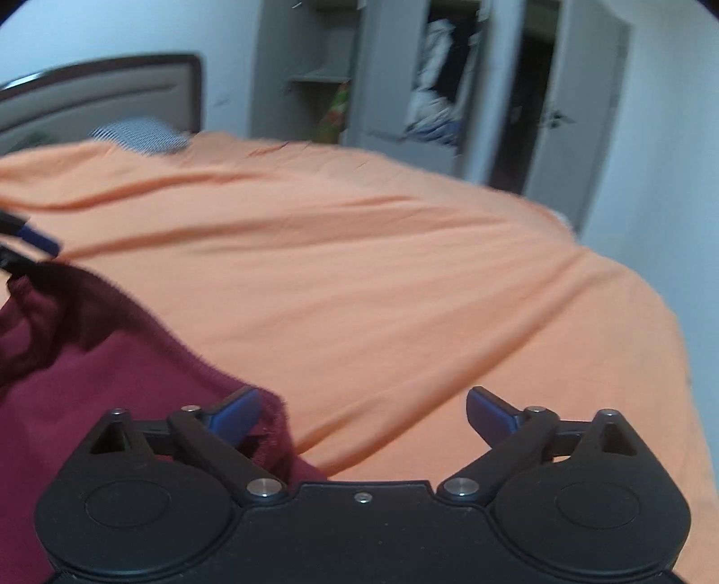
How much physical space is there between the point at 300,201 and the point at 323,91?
3.29 meters

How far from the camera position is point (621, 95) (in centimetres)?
160.1

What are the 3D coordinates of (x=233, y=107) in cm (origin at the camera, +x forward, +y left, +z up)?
(220.5, 107.1, 162.5)

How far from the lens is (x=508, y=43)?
69.39 inches

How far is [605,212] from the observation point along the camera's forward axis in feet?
7.07

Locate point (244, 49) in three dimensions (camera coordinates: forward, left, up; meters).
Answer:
(1.964, 0.970, 2.076)

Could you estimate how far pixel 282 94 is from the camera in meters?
2.60

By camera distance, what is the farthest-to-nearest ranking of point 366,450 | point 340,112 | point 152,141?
point 340,112 > point 152,141 > point 366,450

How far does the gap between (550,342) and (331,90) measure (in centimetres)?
347.9

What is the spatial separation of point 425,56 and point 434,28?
0.882ft

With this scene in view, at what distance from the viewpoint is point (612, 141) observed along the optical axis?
6.072 ft

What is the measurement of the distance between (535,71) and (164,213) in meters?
3.48

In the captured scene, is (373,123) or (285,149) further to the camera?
(373,123)

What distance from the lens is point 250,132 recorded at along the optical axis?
2.50 m

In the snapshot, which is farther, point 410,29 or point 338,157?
point 410,29

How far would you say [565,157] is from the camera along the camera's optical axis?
73.92 inches

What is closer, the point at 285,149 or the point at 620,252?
the point at 285,149

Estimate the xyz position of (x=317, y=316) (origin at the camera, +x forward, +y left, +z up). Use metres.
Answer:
(0.328, 0.048, -0.006)

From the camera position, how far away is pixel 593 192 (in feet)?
7.04

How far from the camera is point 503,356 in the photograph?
1.024ft

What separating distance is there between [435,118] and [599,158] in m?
1.35

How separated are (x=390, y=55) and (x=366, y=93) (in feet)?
1.27

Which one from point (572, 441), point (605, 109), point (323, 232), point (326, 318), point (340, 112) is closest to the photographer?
point (572, 441)
